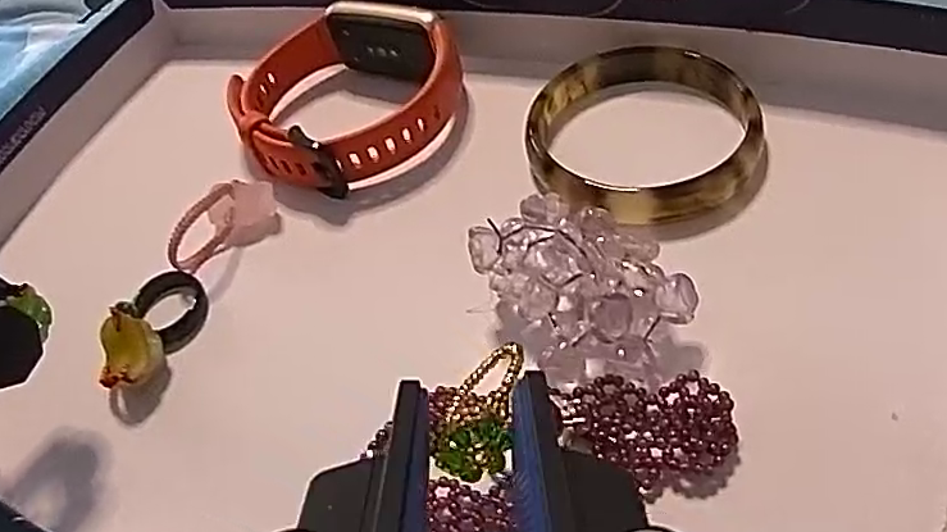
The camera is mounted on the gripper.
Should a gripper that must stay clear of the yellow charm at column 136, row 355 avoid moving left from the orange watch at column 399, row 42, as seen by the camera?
Yes
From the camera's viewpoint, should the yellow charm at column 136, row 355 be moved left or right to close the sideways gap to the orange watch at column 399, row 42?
Right
